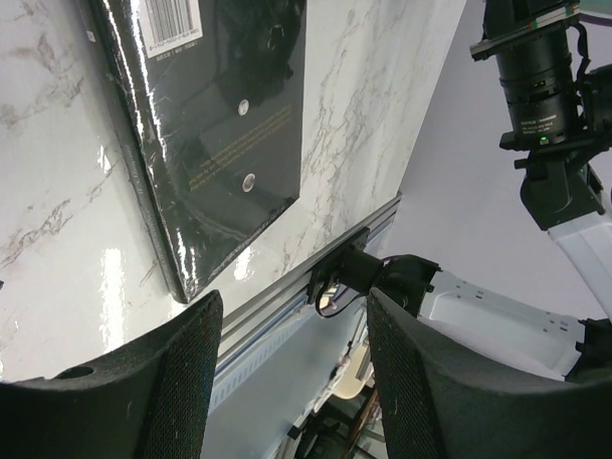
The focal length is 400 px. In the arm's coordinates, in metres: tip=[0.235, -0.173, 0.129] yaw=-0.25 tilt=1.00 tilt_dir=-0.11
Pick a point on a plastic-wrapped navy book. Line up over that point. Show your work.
Plastic-wrapped navy book: pixel (202, 76)
Spot straight below the gripper: (89, 188)
Gap right in the picture: about 0.069 m
Gap up in the picture: about 0.038 m
Picture right, in the arm's axes = (cos(yaw), sin(yaw)) = (cos(-0.25), sin(-0.25)) = (0.969, -0.247)
Picture up, in the arm's axes = (-sin(yaw), cos(yaw)) = (0.247, 0.969)
Move = gap right * picture right + gap up * picture up = 0.069 * (0.969, -0.247) + 0.038 * (0.247, 0.969) = (0.076, 0.020) m
Goal = tip + move = (0.235, -0.173) + (0.076, 0.020) = (0.311, -0.153) m
Distance to move = sqrt(0.076^2 + 0.020^2) = 0.079 m
Already lined up (within 0.02 m)? 0.079 >= 0.02, so no
